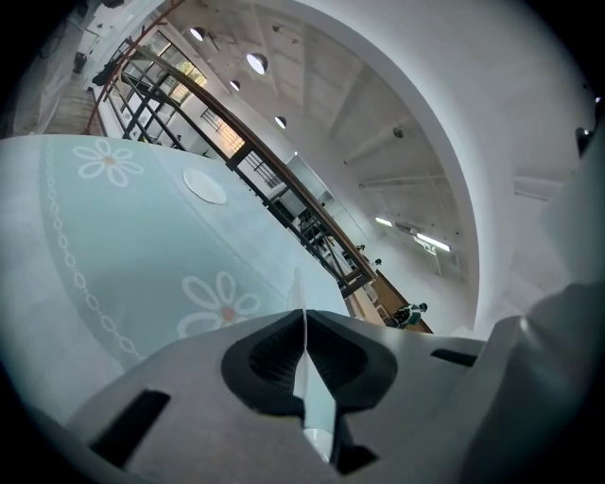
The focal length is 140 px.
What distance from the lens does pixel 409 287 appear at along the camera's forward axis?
4.024 metres

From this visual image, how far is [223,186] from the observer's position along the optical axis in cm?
47.5

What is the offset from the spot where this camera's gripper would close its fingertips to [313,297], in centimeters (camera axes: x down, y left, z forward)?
(14.3, -3.1, 36.7)

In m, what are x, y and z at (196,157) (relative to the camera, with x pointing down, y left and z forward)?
(-0.322, 0.405, 0.426)

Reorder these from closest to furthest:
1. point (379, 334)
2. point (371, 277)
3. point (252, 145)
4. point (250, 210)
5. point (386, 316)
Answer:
1. point (379, 334)
2. point (250, 210)
3. point (252, 145)
4. point (371, 277)
5. point (386, 316)

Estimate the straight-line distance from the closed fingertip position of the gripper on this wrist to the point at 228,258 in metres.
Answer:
0.232

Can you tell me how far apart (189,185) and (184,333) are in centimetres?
34.6

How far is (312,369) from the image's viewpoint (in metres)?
0.209

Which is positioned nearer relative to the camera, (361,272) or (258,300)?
(258,300)

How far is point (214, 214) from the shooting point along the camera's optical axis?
330 millimetres

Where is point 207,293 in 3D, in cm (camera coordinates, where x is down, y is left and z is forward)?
(7.9, 14.3, 18.6)

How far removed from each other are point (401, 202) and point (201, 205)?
5534 mm

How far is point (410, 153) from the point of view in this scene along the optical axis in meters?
2.596

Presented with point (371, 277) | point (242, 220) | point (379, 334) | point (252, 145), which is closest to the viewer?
point (379, 334)

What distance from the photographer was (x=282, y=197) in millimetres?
6433

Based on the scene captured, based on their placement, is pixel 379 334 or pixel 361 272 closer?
pixel 379 334

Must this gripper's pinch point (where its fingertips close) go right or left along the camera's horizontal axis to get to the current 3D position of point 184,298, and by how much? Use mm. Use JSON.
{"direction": "left", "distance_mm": 164}

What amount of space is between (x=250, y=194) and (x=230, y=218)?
1.181 feet

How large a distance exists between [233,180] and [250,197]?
11.5 centimetres

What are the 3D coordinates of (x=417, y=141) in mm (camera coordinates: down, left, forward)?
(-2156, -2482, 2193)

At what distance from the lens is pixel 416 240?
3.715 metres

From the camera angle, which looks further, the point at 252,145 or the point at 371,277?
the point at 371,277

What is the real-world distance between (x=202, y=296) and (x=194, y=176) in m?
0.368

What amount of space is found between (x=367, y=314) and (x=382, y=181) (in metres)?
4.874

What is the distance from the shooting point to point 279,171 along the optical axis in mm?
792

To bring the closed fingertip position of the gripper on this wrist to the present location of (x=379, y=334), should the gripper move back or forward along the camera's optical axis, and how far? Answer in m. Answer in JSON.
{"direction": "back", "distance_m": 0.045}

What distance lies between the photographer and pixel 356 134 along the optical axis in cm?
382.0
